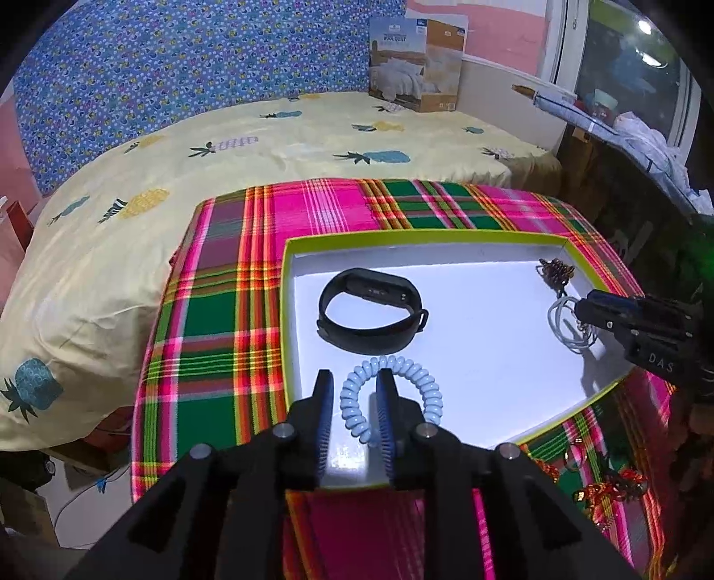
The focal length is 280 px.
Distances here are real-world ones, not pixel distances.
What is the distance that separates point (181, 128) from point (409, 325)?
112.6 centimetres

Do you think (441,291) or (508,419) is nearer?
(508,419)

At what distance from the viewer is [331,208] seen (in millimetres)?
258

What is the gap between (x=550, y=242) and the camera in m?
0.220

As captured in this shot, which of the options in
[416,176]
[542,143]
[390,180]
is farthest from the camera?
[542,143]

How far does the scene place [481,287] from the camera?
0.663ft

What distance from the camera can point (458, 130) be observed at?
0.875 meters

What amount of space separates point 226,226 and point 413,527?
268mm

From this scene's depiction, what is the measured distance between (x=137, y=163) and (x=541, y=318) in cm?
98.2

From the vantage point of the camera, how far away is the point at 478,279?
208 mm

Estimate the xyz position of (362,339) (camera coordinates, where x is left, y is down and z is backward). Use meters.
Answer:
(-0.005, 0.018, -0.153)

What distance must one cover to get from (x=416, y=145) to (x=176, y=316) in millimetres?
720

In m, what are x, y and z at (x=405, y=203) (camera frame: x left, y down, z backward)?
(-0.056, -0.109, -0.274)

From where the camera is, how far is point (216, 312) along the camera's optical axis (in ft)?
0.559

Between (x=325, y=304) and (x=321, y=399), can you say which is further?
(x=325, y=304)

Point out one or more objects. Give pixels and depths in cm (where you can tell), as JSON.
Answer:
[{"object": "pale blue coil bracelet", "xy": [432, 400]}, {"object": "grey cord bracelet", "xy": [569, 326]}, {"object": "black fitness band", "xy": [373, 310]}, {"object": "pineapple sheet", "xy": [223, 147], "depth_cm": 58.8}, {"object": "quilt box", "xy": [417, 65]}]

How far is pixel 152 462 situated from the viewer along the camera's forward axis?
103 mm

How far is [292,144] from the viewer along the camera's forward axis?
1.953 feet
